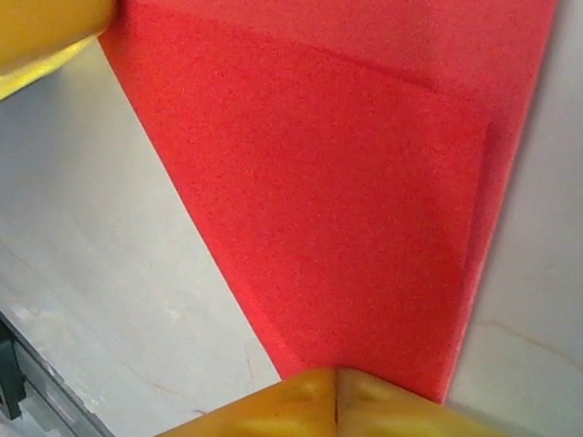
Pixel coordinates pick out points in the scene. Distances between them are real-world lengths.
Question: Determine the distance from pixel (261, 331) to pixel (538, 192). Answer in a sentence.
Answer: Measured point to point, pixel (261, 331) and pixel (538, 192) are 2.6 in apart.

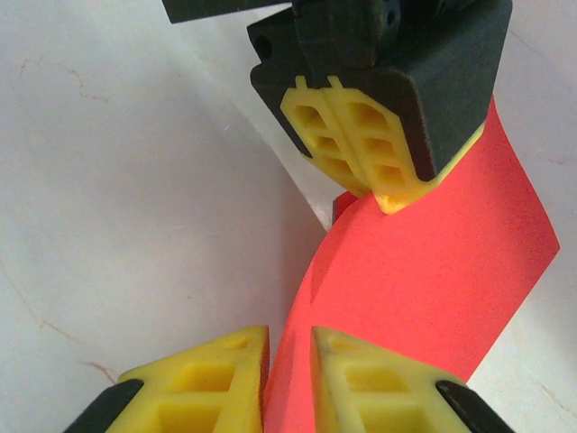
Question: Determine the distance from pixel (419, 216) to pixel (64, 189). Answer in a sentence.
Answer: Measured point to point, pixel (419, 216) and pixel (64, 189) are 5.9 in apart.

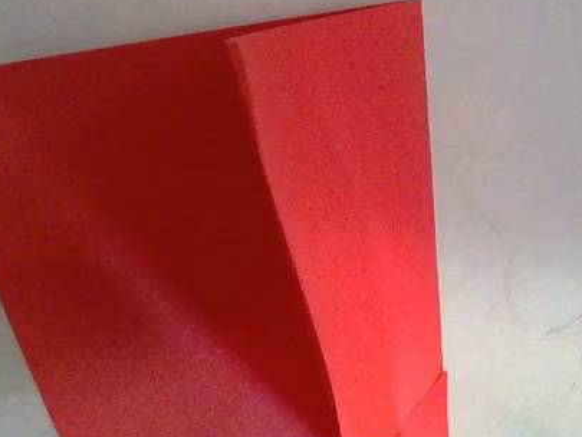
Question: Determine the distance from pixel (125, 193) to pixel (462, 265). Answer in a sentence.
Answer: Measured point to point, pixel (125, 193) and pixel (462, 265) are 3.9 in apart.

